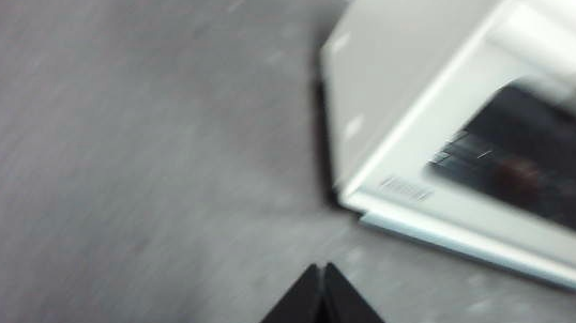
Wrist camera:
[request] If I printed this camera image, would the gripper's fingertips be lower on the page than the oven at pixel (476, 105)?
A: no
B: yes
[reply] B
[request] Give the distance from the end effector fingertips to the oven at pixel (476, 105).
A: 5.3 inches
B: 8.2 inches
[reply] B
